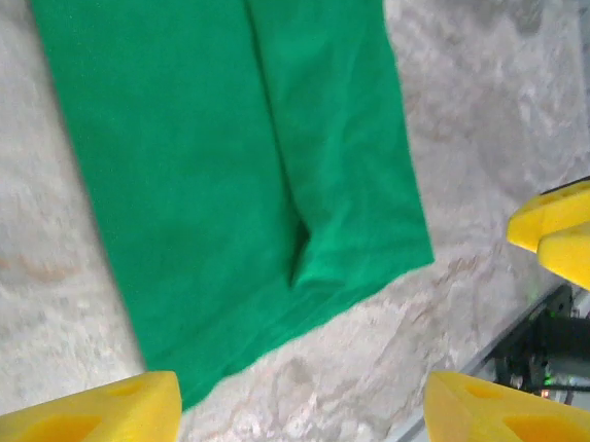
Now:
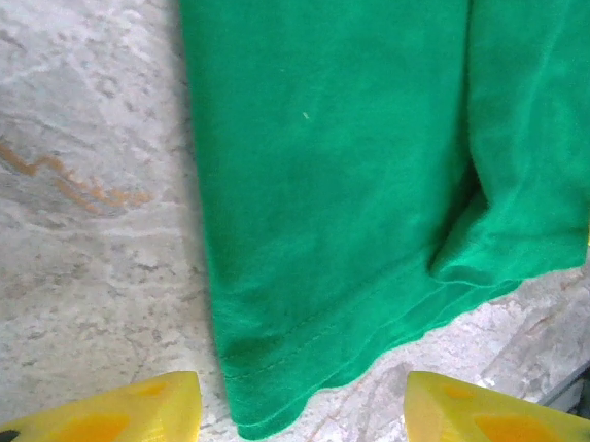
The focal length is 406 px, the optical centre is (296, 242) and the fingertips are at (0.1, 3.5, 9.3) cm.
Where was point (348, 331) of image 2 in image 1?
[230, 333]
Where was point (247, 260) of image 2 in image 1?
[146, 297]
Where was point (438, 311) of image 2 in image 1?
[308, 314]
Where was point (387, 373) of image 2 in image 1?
[284, 366]
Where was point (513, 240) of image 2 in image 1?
[354, 254]
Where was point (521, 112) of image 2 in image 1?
[323, 173]
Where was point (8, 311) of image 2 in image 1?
[3, 347]
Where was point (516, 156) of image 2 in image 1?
[325, 201]
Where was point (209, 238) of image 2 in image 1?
[120, 287]
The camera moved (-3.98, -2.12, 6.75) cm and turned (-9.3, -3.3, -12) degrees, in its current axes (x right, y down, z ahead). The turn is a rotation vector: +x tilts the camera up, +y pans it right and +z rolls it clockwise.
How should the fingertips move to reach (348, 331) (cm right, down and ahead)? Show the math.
Match in image 1: (230, 333)
Lens distortion: small
With the camera's turn undone = (230, 333) rotated by (9.3, 3.3, 12) degrees = (245, 253)
Shift in x = 245 - 348 = -103 px
Pixels from centre = 245 - 296 = -51 px
Depth = (focal length × move right - pixels from centre × move ahead) / shift = (406 × (-3.98) - (-51) × 6.75) / (-103) = (-1615.88 - (-344.25)) / (-103) = -1271.63 / (-103) = 12.3 cm
Right of the camera = (x - centre x) × depth / focal length = (348 - 296) × 12.3 / 406 = 1.6 cm
Down from the camera = (y - centre y) × depth / focal length = (331 - 242) × 12.3 / 406 = 2.7 cm
From the fingertips = (right, down, depth) - fingertips = (1.6, 2.7, 12.3) - (0.1, 3.5, 9.3) = (1.5, -0.8, 3.0) cm
Between the fingers? no
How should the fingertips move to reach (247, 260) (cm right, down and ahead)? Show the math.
Match in image 1: (146, 297)
Lens distortion: small
With the camera's turn undone = (146, 297) rotated by (9.3, 3.3, 12) degrees = (171, 202)
Shift in x = 171 - 247 = -76 px
Pixels from centre = 171 - 296 = -125 px
Depth = (focal length × move right - pixels from centre × move ahead) / shift = (406 × (-3.98) - (-125) × 6.75) / (-76) = (-1615.88 - (-843.75)) / (-76) = -772.13 / (-76) = 10.2 cm
Right of the camera = (x - centre x) × depth / focal length = (247 - 296) × 10.2 / 406 = -1.2 cm
Down from the camera = (y - centre y) × depth / focal length = (260 - 242) × 10.2 / 406 = 0.5 cm
From the fingertips = (right, down, depth) - fingertips = (-1.2, 0.5, 10.2) - (0.1, 3.5, 9.3) = (-1.3, -3.0, 0.9) cm
Between the fingers? no
